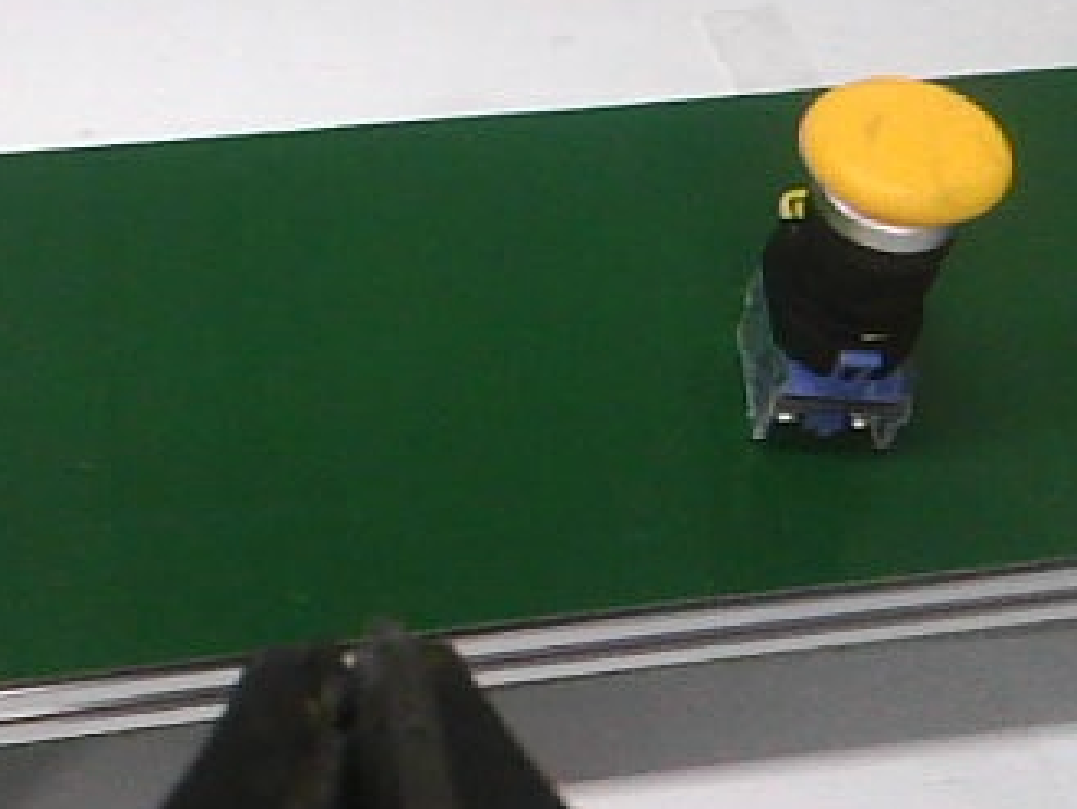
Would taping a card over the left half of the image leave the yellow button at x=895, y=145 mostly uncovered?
Yes.
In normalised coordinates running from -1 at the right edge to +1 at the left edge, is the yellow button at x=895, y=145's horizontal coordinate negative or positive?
Negative.
